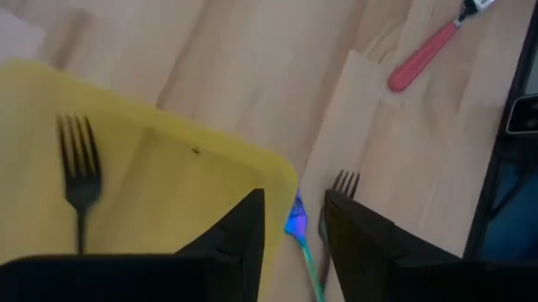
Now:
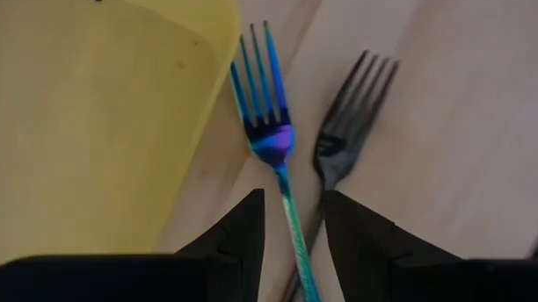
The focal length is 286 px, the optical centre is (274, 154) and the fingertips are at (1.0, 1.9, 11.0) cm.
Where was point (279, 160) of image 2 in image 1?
[299, 232]
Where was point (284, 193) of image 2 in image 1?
[303, 248]
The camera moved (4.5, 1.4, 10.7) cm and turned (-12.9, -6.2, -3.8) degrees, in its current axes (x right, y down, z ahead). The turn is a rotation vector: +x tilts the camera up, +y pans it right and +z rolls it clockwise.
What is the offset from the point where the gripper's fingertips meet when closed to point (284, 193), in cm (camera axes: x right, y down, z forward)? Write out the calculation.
Same point in image 1: (303, 248)
Lens distortion: small
Without the rotation = (303, 248) rotated by (12.9, 6.2, 3.8) degrees = (329, 184)
Parallax in x = 329 - 284 = 45 px
Pixels from centre = 329 - 274 = 55 px
Depth = (focal length × move right - pixels from centre × move ahead) / parallax = (286 × 4.5 - 55 × 10.7) / 45 = (1287 - 588.5) / 45 = 698.5 / 45 = 15.5 cm
Right of the camera = (x - centre x) × depth / focal length = (284 - 274) × 15.5 / 286 = 0.5 cm
Down from the camera = (y - centre y) × depth / focal length = (193 - 154) × 15.5 / 286 = 2.1 cm
From the fingertips = (right, down, depth) - fingertips = (0.5, 2.1, 15.5) - (1.0, 1.9, 11.0) = (-0.5, 0.2, 4.5) cm
Between the fingers? no
